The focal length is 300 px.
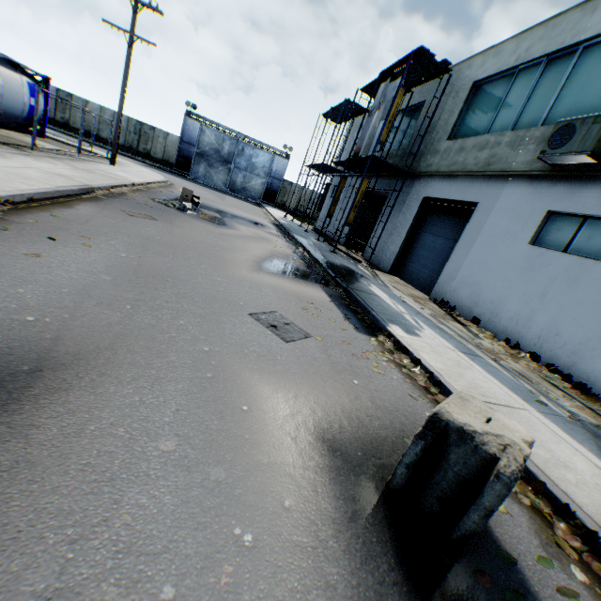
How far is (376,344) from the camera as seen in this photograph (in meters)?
5.72

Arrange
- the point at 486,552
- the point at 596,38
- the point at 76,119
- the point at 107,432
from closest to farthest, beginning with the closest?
the point at 107,432, the point at 486,552, the point at 596,38, the point at 76,119

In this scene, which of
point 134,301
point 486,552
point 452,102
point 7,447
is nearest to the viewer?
point 7,447

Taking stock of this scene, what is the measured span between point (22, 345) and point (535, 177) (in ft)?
40.8

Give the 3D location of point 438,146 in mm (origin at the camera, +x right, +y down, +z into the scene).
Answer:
(6363, -7145, 13898)

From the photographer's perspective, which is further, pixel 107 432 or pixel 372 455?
pixel 372 455

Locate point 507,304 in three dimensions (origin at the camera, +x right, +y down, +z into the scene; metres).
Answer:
(6.23, 0.13, 9.04)

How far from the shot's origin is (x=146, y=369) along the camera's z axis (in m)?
2.90

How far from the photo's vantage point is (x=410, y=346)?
5770 mm

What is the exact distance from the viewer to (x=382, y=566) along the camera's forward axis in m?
1.97

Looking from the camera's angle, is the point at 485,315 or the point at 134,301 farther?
the point at 485,315

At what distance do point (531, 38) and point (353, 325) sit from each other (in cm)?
1264

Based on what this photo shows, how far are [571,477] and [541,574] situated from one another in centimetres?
163

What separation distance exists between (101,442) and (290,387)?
1.88 m

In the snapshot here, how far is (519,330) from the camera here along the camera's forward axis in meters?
8.52

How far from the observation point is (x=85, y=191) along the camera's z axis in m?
8.68

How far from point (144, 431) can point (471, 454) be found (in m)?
2.46

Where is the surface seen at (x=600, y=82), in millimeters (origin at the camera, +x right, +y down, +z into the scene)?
(8222, -5983, 8234)

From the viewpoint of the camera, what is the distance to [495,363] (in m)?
6.73

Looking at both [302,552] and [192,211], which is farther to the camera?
[192,211]

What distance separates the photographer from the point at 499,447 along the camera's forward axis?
86.5 inches

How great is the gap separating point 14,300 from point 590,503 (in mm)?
6329

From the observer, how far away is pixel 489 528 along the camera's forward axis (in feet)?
8.50
